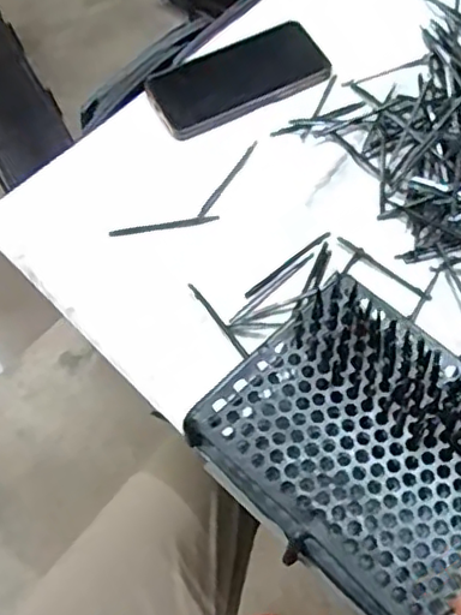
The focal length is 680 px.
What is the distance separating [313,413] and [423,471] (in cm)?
7.2

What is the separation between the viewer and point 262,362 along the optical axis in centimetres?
41.9

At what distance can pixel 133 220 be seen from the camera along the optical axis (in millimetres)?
580

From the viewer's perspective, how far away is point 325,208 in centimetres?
57.1

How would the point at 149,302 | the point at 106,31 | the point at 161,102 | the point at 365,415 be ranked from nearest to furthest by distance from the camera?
the point at 365,415 → the point at 149,302 → the point at 161,102 → the point at 106,31

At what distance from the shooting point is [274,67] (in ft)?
2.13

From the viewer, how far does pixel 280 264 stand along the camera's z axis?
1.804ft

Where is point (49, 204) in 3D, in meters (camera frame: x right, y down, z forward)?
(-0.149, -0.085, 0.596)

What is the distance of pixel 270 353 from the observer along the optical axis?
1.383 ft

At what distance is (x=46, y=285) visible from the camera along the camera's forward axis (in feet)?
1.86

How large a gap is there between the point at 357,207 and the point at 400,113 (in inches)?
4.08

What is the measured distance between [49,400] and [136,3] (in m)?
0.98

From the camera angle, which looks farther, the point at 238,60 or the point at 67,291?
the point at 238,60

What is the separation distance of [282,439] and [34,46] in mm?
1523

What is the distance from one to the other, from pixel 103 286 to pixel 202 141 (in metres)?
0.17

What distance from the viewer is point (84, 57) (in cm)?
159.0

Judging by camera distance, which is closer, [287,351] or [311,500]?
[311,500]

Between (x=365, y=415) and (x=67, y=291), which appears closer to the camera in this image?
(x=365, y=415)

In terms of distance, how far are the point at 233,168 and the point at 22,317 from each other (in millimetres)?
268

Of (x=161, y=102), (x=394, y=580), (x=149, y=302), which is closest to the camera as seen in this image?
(x=394, y=580)

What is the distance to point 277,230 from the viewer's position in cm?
56.3

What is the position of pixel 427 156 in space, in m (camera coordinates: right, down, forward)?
(0.171, -0.130, 0.575)

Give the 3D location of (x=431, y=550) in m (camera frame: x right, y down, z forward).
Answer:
(0.111, 0.134, 0.358)
